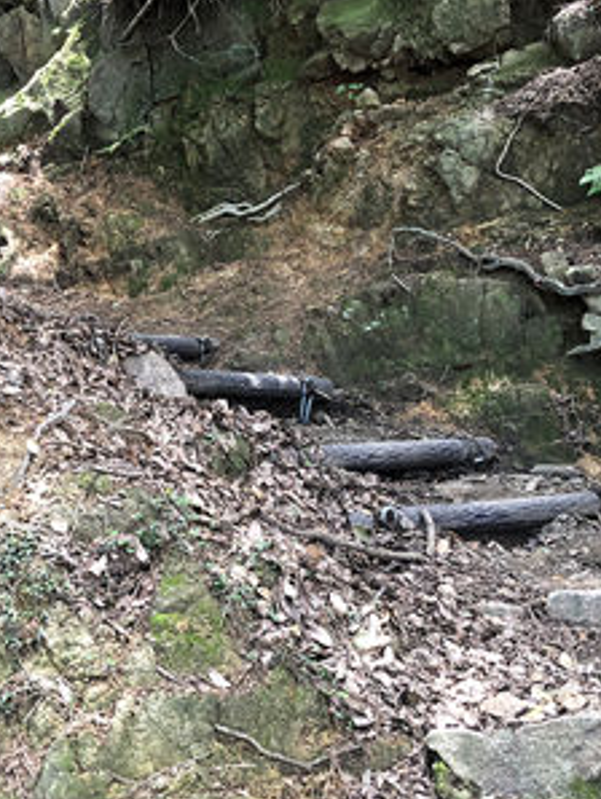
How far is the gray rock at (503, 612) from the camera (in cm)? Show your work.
Edge pixels: (475, 607), (525, 616)
Actual size ≈ 33.5 cm
Apparent size = √((525 − 475)² + (616 − 607)²) = 51 px
Focal length ≈ 900 px
Distance from the camera = focal length × actual size / apparent size = 900 × 33.5 / 51 = 591.2 cm
